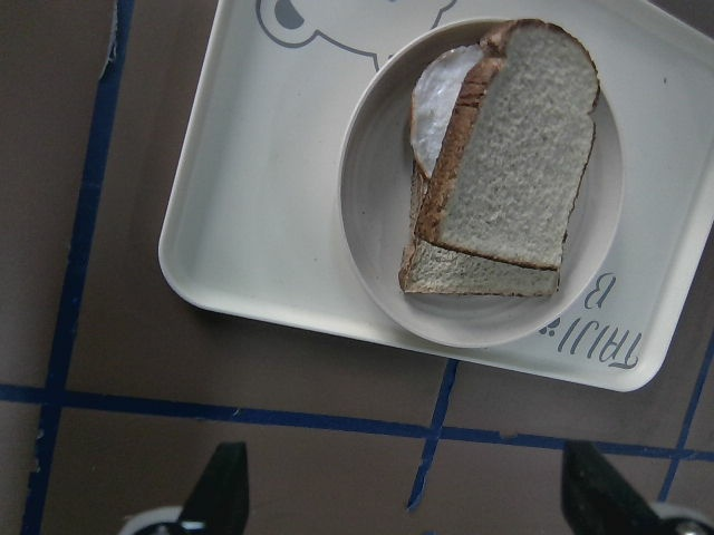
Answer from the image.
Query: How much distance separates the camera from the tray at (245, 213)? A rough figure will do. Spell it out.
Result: Thirty centimetres.
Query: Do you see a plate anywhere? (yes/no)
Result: Yes.
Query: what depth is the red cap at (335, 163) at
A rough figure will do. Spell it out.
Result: Not in frame.
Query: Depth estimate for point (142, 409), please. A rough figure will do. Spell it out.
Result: Thirty centimetres.
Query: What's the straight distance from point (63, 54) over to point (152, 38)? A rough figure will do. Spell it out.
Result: Four centimetres.
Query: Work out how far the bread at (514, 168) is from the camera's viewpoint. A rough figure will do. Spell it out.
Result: Twenty-nine centimetres.
